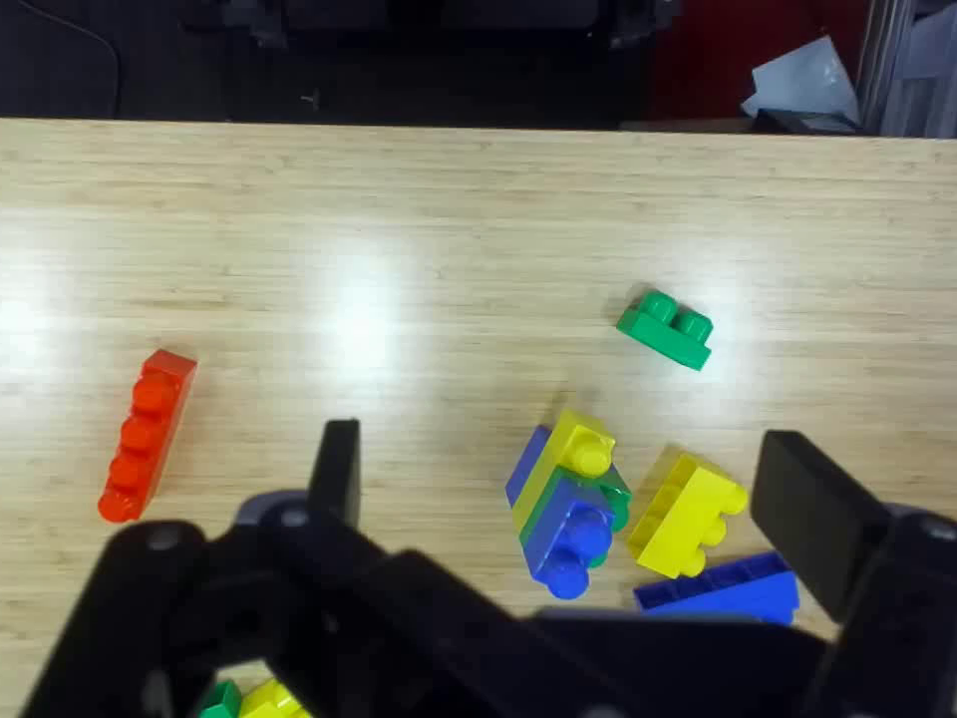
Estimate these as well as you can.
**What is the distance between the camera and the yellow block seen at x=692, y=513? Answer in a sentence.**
From the viewpoint of this photo, the yellow block seen at x=692, y=513 is 580 mm away.

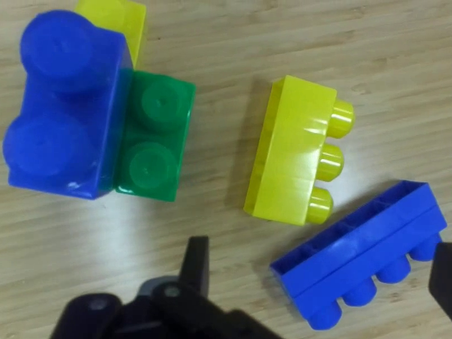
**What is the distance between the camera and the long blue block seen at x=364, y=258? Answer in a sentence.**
From the viewpoint of this photo, the long blue block seen at x=364, y=258 is 281 mm away.

